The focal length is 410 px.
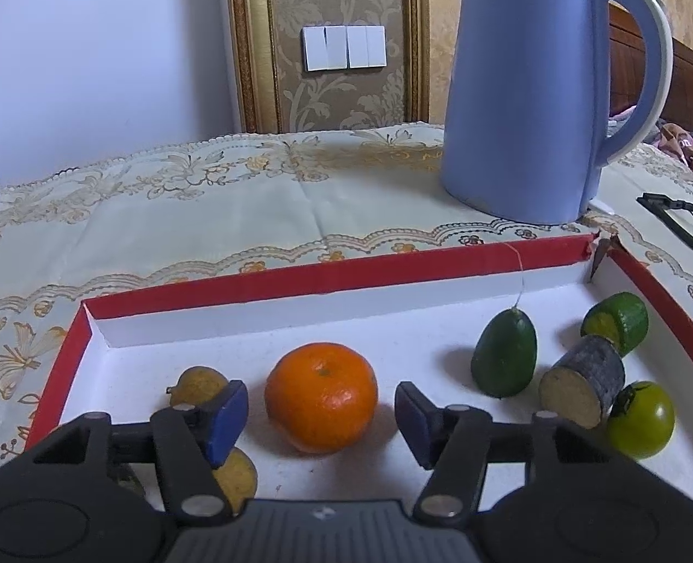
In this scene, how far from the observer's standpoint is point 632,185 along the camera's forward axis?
40.2cm

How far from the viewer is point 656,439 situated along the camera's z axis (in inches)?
4.95

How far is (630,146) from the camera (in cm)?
25.9

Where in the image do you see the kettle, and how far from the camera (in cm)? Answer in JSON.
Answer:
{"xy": [526, 87], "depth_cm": 25.9}

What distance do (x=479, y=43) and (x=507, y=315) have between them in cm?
22.8

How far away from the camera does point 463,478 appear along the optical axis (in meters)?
0.07

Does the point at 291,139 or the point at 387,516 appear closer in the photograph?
the point at 387,516

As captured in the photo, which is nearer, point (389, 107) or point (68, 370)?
point (68, 370)

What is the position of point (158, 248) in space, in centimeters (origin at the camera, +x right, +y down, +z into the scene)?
(-14.3, -2.6, 28.7)

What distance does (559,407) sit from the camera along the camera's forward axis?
0.15 metres

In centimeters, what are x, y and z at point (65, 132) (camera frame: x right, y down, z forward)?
(-56.2, -30.7, 63.9)

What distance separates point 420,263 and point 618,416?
12.6 cm

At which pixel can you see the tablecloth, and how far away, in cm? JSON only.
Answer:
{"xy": [170, 229], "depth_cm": 30.9}

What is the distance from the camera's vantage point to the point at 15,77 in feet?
1.72

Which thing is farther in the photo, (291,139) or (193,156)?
(291,139)

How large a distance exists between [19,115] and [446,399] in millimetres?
889

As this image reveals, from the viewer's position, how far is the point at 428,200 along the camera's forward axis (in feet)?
1.13

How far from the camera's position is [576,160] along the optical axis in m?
0.28

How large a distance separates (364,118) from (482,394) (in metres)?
0.74
